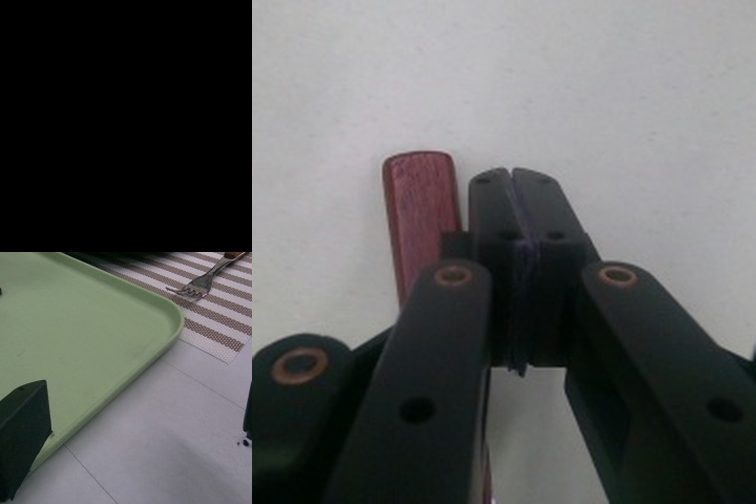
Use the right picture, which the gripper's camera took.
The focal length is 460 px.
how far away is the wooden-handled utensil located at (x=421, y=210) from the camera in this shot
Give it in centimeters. 9.3
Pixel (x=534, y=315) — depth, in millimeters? 85
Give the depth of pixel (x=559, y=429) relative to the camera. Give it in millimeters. 103
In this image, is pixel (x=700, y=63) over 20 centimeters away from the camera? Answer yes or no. no
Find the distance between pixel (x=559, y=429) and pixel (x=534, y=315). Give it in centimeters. 3.4
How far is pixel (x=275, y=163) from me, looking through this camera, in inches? 3.9
